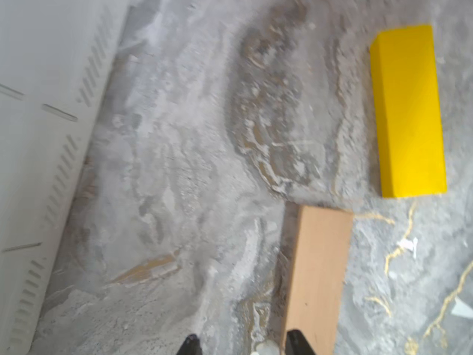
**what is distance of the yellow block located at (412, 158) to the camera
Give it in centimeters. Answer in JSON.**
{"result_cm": 14.3}

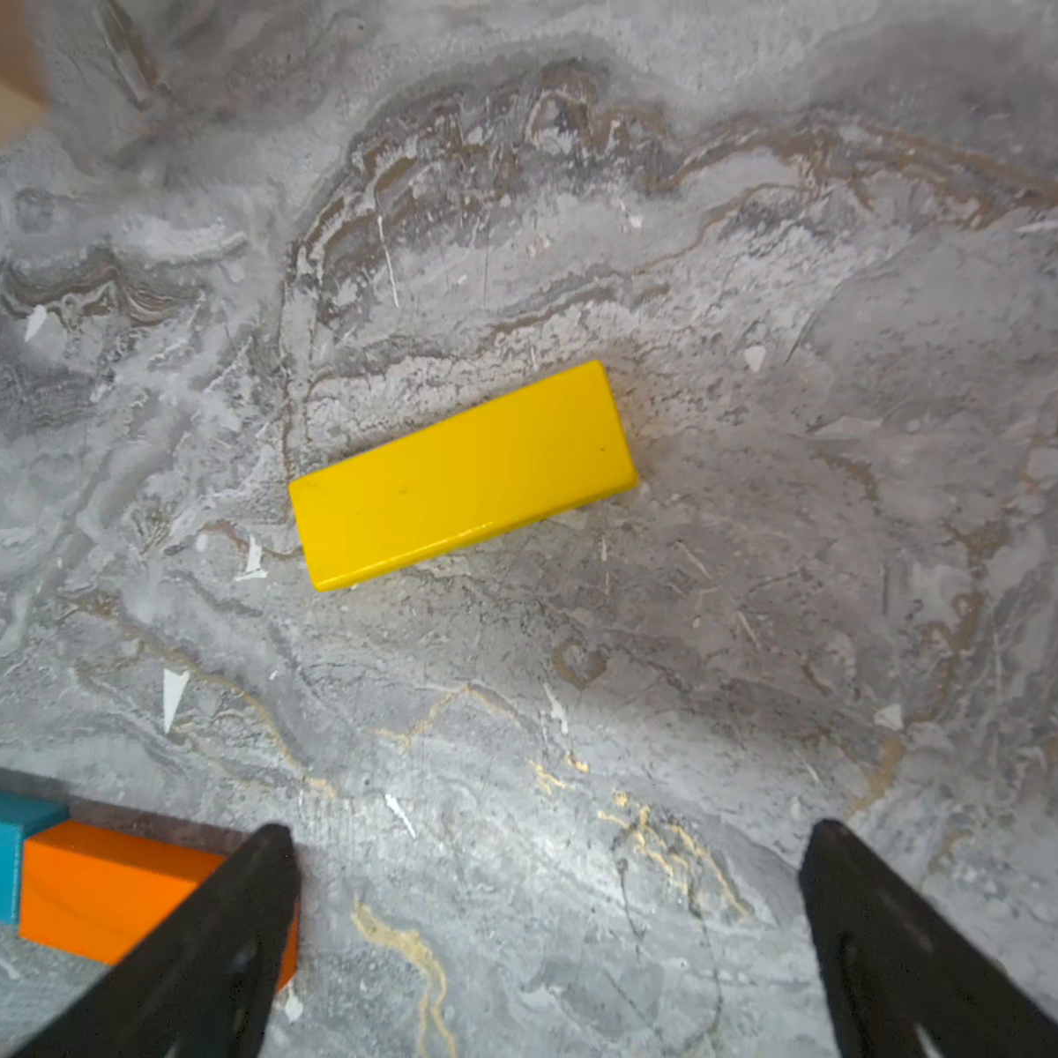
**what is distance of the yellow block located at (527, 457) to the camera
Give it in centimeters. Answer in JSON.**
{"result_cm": 14.8}

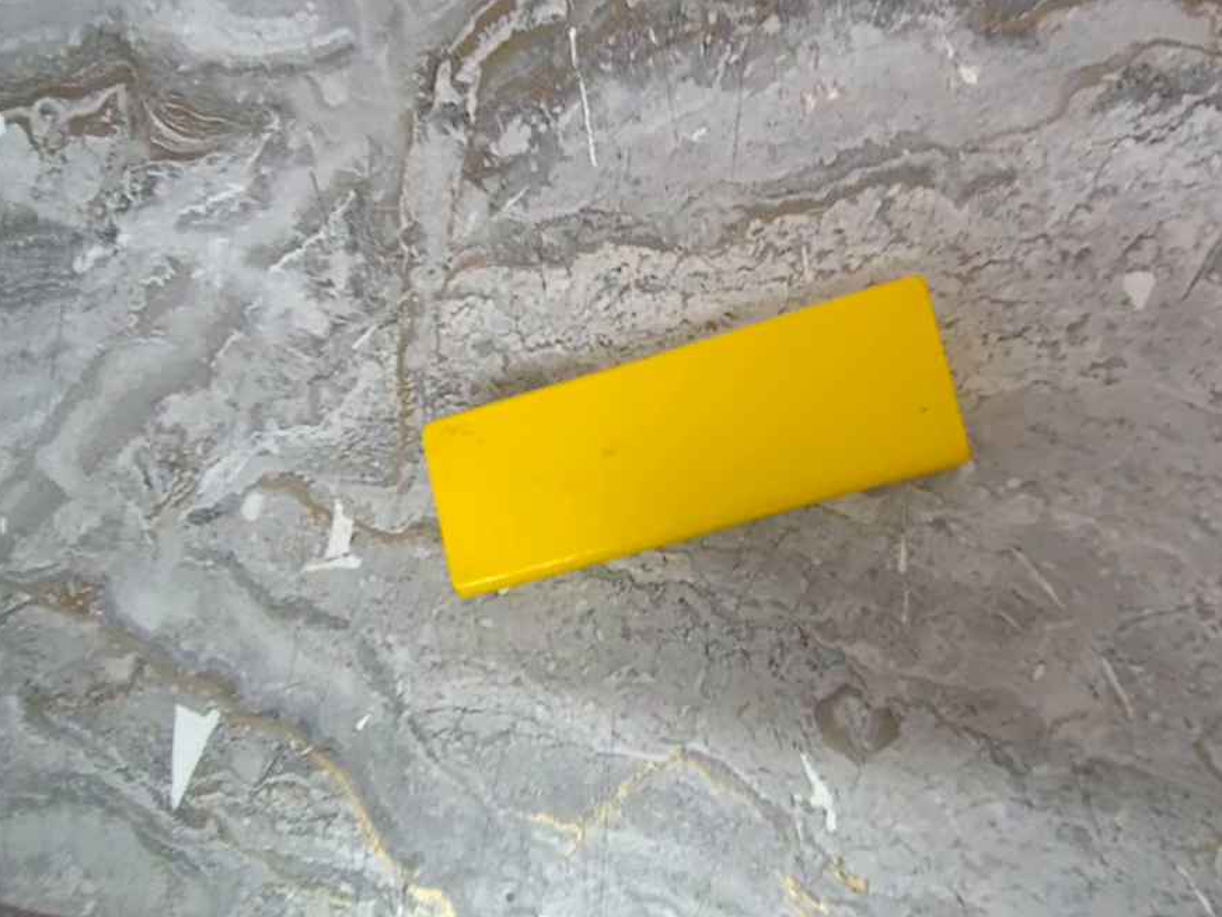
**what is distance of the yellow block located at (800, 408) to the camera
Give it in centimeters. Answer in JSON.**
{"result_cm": 15.7}

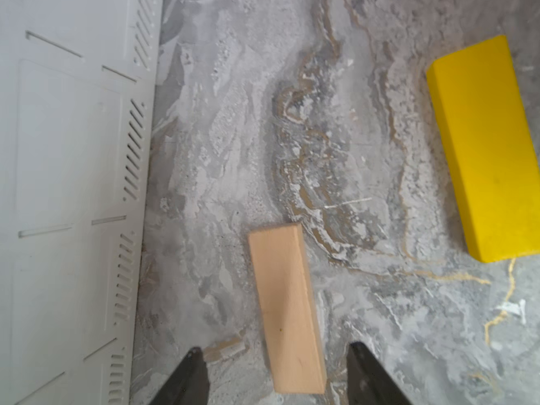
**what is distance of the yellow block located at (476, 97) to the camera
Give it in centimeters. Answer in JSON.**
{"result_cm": 12.4}

